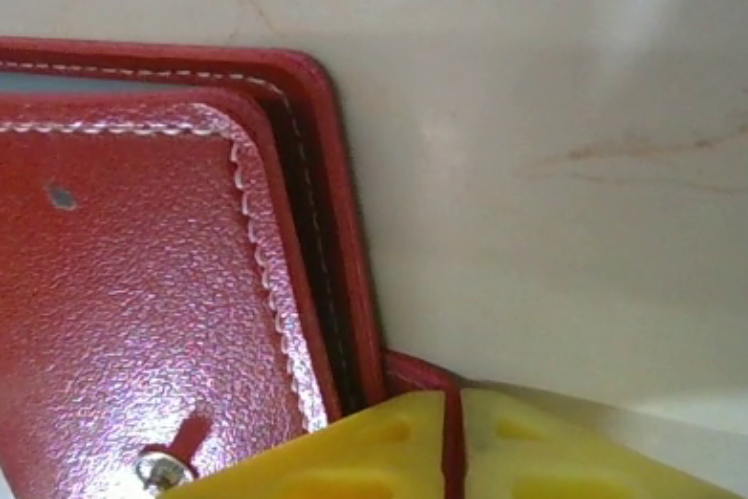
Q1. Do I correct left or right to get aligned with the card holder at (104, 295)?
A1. left

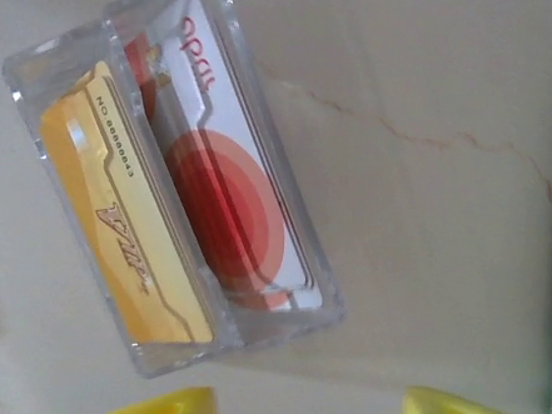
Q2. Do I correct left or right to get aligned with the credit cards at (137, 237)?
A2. left

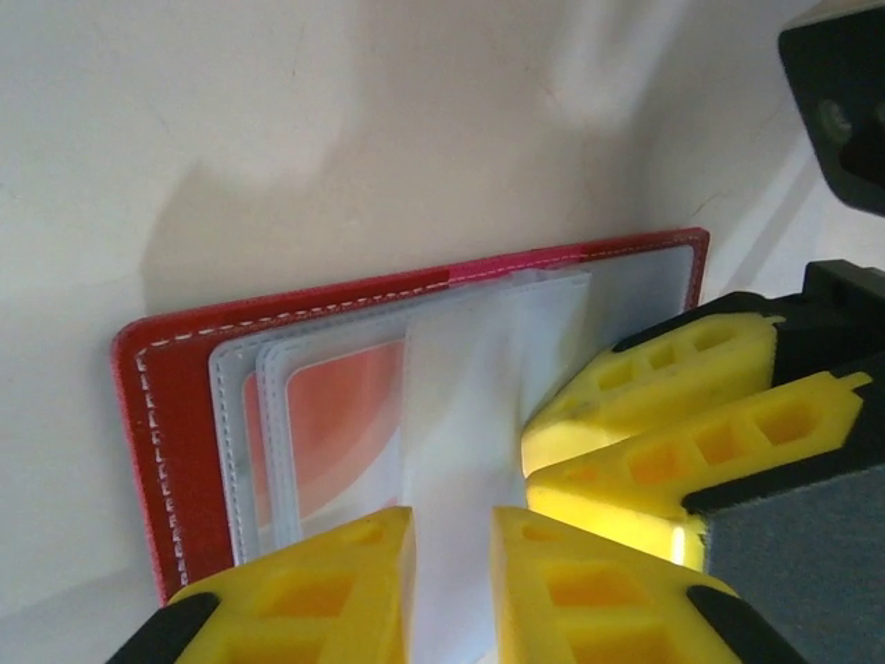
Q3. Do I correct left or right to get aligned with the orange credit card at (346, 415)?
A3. left

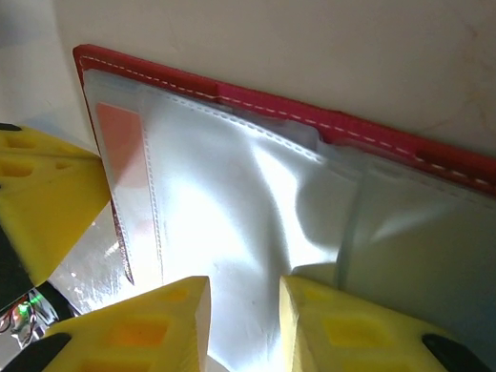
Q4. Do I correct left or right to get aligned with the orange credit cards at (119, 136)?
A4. left

